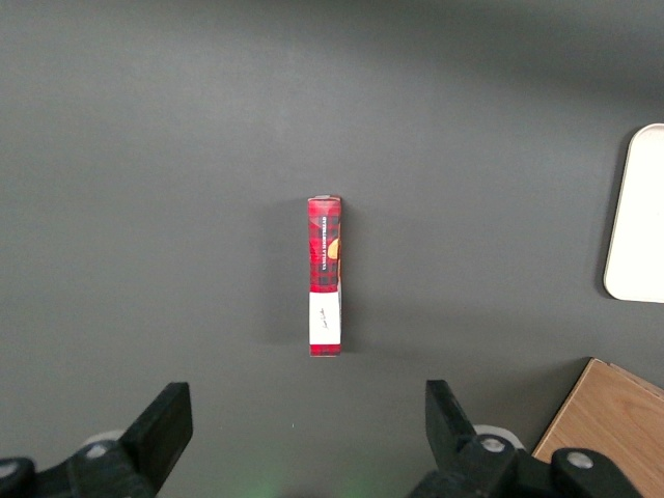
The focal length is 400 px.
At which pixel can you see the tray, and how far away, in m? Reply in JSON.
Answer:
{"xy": [637, 213], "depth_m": 0.608}

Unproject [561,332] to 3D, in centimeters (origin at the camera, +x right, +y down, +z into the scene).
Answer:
(36.5, 12.6, 64.4)

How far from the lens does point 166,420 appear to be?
12.7cm

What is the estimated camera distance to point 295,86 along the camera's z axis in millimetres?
581

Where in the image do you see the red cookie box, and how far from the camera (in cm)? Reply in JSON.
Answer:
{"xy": [324, 273], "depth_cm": 52.5}

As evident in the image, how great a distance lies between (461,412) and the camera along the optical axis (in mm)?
121

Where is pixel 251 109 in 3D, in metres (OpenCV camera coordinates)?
(-0.122, -0.212, 0.587)

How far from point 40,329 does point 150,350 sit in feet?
0.59

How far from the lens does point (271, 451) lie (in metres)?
0.68

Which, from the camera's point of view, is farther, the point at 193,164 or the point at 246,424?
the point at 246,424

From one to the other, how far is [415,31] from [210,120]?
32.2cm

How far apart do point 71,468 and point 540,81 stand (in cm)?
67.4

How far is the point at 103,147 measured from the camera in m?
0.60

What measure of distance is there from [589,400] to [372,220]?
442mm

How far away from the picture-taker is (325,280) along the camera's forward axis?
527mm

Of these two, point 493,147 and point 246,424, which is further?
point 246,424

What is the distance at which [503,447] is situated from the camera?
10.0 cm

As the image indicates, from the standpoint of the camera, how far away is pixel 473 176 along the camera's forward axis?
603 mm
